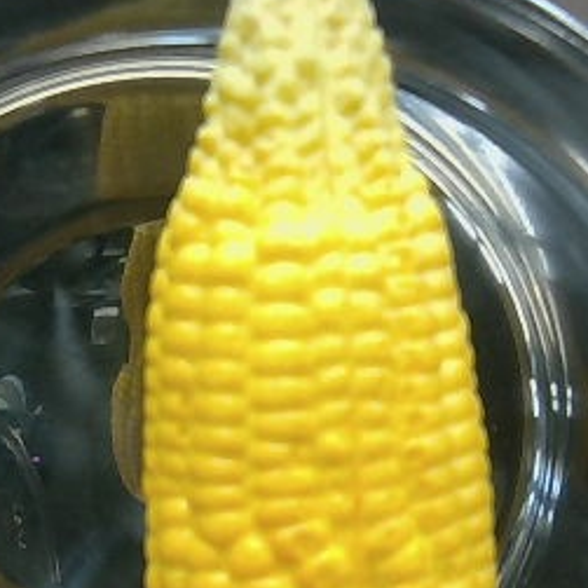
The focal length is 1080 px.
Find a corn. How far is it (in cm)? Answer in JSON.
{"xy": [317, 481], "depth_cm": 12.7}
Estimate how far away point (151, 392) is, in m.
0.14
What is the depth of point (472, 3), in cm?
18.0
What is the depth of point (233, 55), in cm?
13.3
